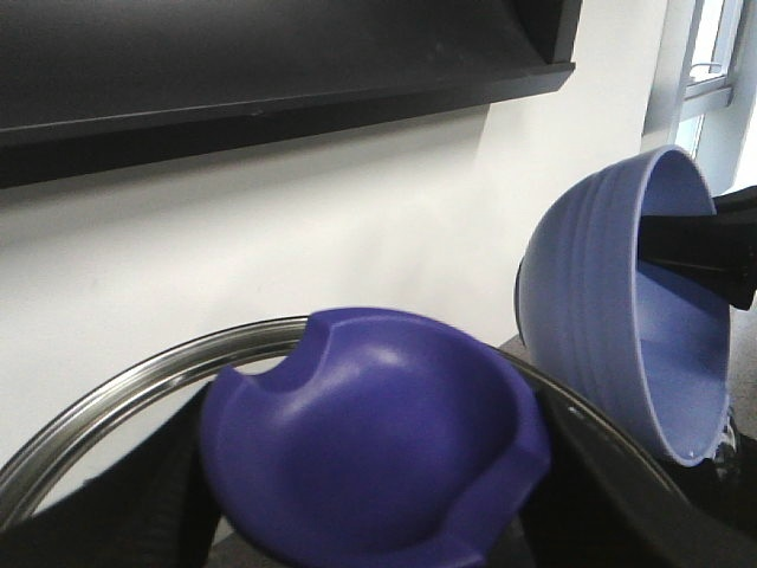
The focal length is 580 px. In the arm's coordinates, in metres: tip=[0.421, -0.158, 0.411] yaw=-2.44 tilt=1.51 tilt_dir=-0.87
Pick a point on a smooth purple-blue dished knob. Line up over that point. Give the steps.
Smooth purple-blue dished knob: pixel (390, 449)
Going straight down, the gripper lands at: (377, 426)
Error right in the picture ≈ 0.003 m
Error up in the picture ≈ -0.017 m
Picture right, in the arm's axes = (cos(yaw), sin(yaw)) = (cos(-2.44), sin(-2.44)) = (-0.764, -0.645)
Picture up, in the arm's axes = (-sin(yaw), cos(yaw)) = (0.645, -0.764)
Move = error right · picture right + error up · picture up = 0.003 · (-0.764, -0.645) + (-0.017) · (0.645, -0.764) = (-0.013, 0.011) m
Target = tip + move = (0.421, -0.158) + (-0.013, 0.011) = (0.408, -0.147) m
Distance to move = √((-0.013)² + 0.011²) = 0.017 m
Lined up before the move (within 0.02 m)? 0.017 < 0.02, so yes
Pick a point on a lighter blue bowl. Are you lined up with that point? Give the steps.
Lighter blue bowl: pixel (621, 328)
Going straight down, the gripper lands at: (377, 426)
Error right in the picture ≈ 0.094 m
Error up in the picture ≈ 0.102 m
Picture right, in the arm's axes = (cos(yaw), sin(yaw)) = (cos(-2.44), sin(-2.44)) = (-0.764, -0.645)
Picture up, in the arm's axes = (-sin(yaw), cos(yaw)) = (0.645, -0.764)
Move = error right · picture right + error up · picture up = 0.094 · (-0.764, -0.645) + 0.102 · (0.645, -0.764) = (-0.006, -0.139) m
Target = tip + move = (0.421, -0.158) + (-0.006, -0.139) = (0.415, -0.297) m
Distance to move = √((-0.006)² + (-0.139)²) = 0.139 m
Lined up (within 0.02 m)? 0.139 ≥ 0.02, so no
